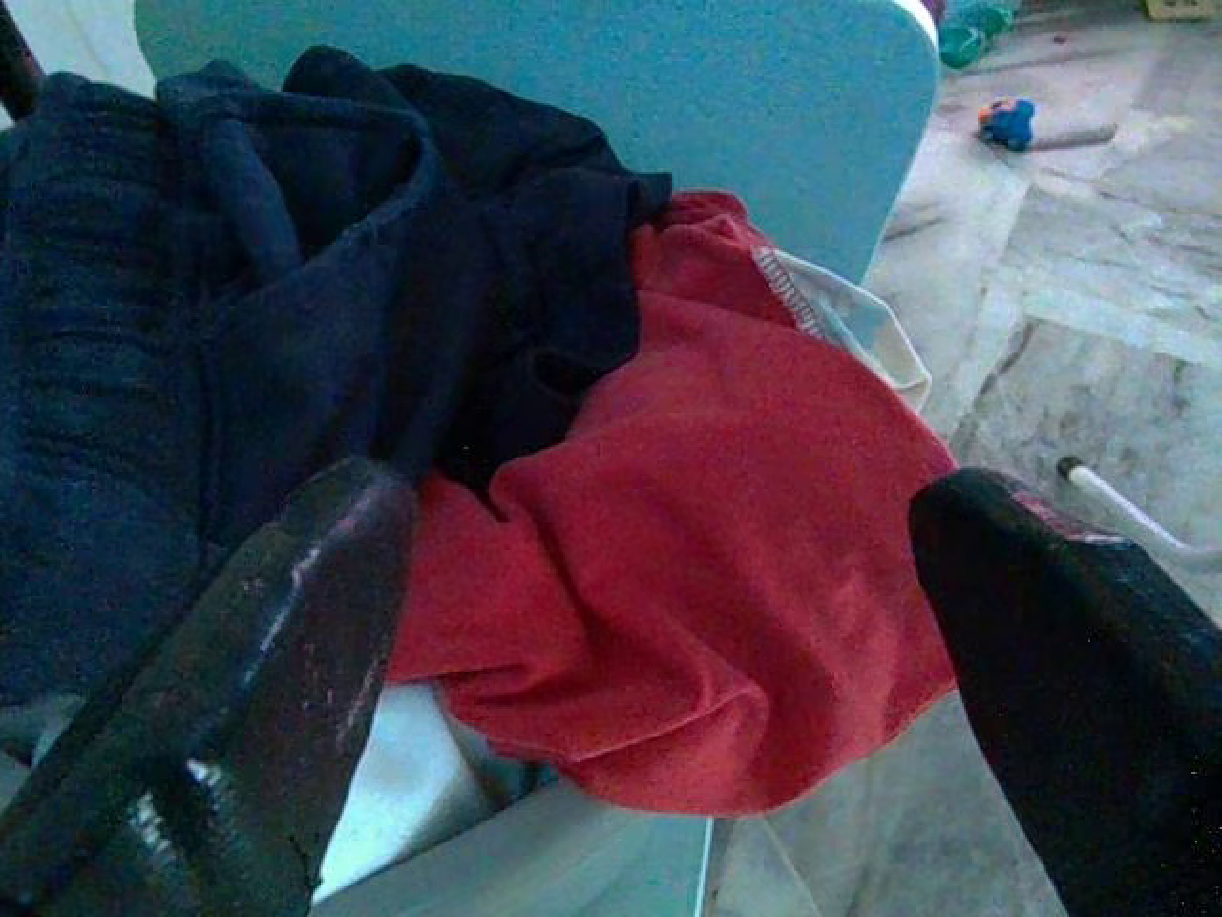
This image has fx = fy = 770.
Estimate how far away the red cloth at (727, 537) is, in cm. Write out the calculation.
Real size ≈ 11.0 cm
Edge pixels: (542, 759), (867, 371)
Size in pixels = √((867 - 542)² + (759 - 371)²) = 506 px
Depth = focal length · real size / size in pixels = 770 · 11.0 / 506 = 16.7 cm
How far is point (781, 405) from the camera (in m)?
0.176
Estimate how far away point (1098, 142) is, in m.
1.339
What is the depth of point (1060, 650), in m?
0.072
